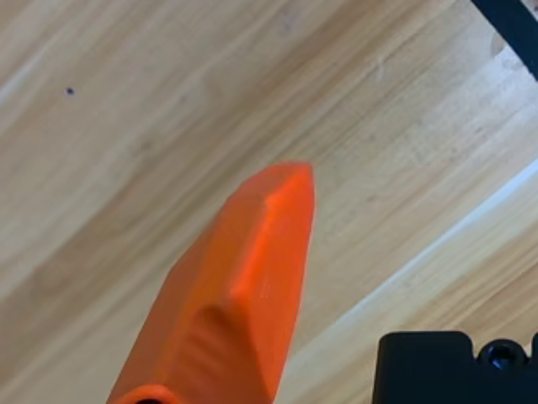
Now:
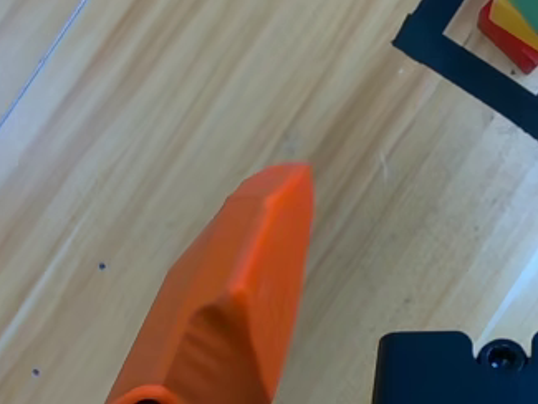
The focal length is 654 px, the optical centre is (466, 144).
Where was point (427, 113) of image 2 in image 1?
[438, 26]
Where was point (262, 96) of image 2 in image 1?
out of view
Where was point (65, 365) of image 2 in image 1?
[23, 174]
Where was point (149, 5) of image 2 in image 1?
out of view
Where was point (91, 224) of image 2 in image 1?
[63, 46]
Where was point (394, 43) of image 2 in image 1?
out of view
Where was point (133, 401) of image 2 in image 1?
on the gripper
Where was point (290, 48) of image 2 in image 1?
out of view
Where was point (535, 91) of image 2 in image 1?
out of view
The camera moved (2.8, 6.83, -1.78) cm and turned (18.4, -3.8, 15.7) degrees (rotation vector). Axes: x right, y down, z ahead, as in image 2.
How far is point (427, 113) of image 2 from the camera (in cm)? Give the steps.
Match in image 1: (438, 26)
Lens distortion: small
Without the rotation = (438, 26) rotated by (-18.4, 3.8, -15.7) degrees = (479, 241)
Parallax in y = 241 − 113 = 128 px
Pixels from centre = 241 − 144 = 97 px
Depth = (focal length × move down − pixels from centre × move ahead) ÷ parallax = (654 × 6.83 − 97 × (-1.78)) ÷ 128 = (4466.82 − (-172.66)) ÷ 128 = 4639.48 ÷ 128 = 36.2 cm
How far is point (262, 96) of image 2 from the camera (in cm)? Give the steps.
Match in image 1: out of view, so can't triangulate
Estimated depth ≈ 35.8 cm
